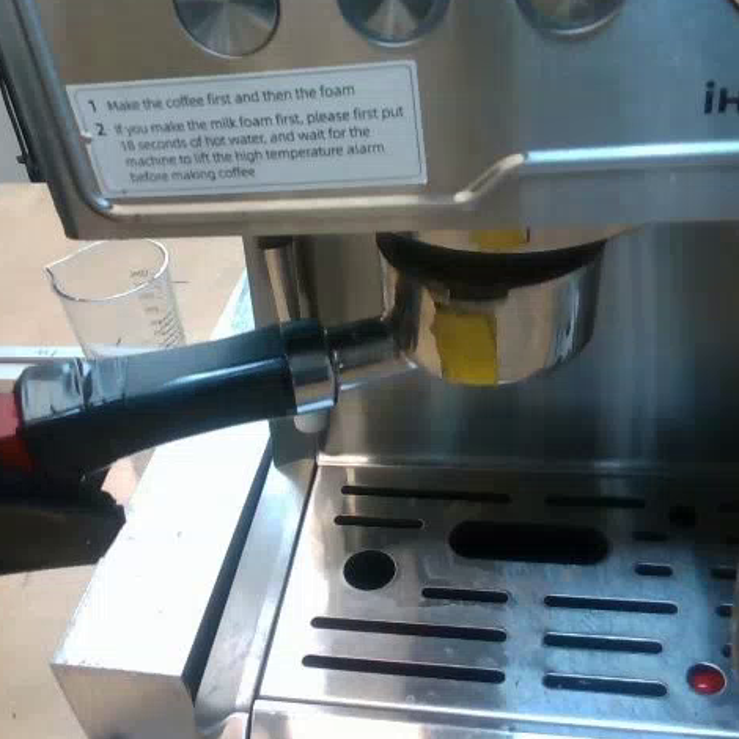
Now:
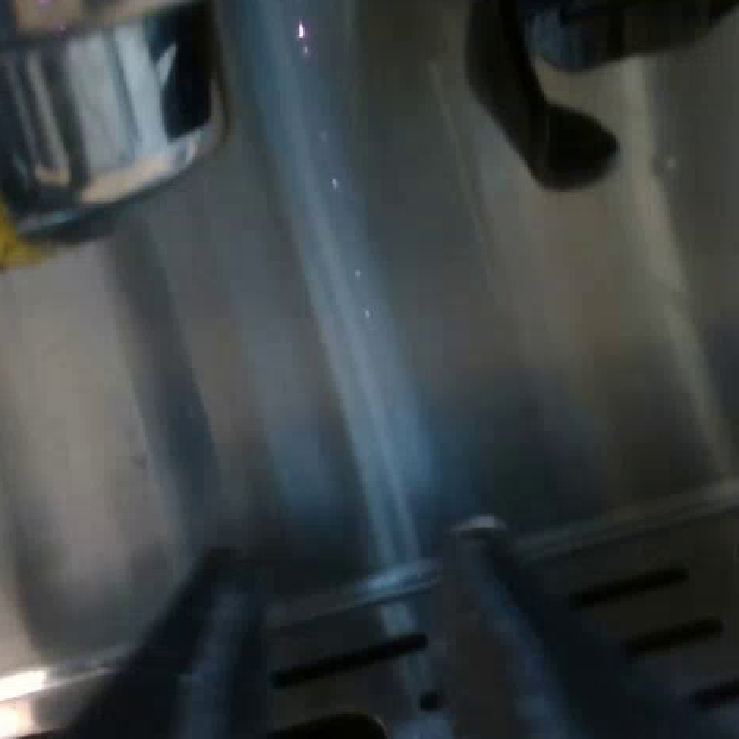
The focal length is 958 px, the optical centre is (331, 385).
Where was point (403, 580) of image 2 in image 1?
[630, 467]
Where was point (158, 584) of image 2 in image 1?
[480, 428]
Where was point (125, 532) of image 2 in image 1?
[472, 395]
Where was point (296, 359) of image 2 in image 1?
[600, 323]
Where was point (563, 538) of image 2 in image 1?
out of view
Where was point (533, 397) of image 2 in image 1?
out of view
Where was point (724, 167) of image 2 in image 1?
out of view
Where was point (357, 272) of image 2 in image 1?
[652, 283]
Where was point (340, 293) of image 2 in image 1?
[638, 292]
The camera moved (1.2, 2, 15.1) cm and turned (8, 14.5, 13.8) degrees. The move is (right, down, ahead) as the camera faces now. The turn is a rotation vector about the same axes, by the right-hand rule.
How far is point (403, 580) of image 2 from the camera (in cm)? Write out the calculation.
In image 1: (630, 467)
Lens distortion: small
With the camera's turn undone = (630, 467) rotated by (-8, -14.5, -13.8) degrees = (409, 553)
Parallax in y = 553 − 580 = -27 px
Pixels from centre = 553 − 385 = 168 px
Depth = (focal length × move down − pixels from centre × move ahead) ÷ parallax = (958 × 2 − 168 × 15.1) ÷ (-27) = (1916 − 2536.8) ÷ (-27) = -620.8 ÷ (-27) = 23.0 cm
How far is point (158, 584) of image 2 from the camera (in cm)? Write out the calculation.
In image 1: (480, 428)
Lens distortion: small
With the camera's turn undone = (480, 428) rotated by (-8, -14.5, -13.8) degrees = (261, 554)
Parallax in x = 261 − 158 = 103 px
Pixels from centre = 261 − 331 = -70 px
Depth = (focal length × move right − pixels from centre × move ahead) ÷ parallax = (958 × 1.2 − (-70) × 15.1) ÷ 103 = (1149.6 − (-1057)) ÷ 103 = 2206.6 ÷ 103 = 21.4 cm
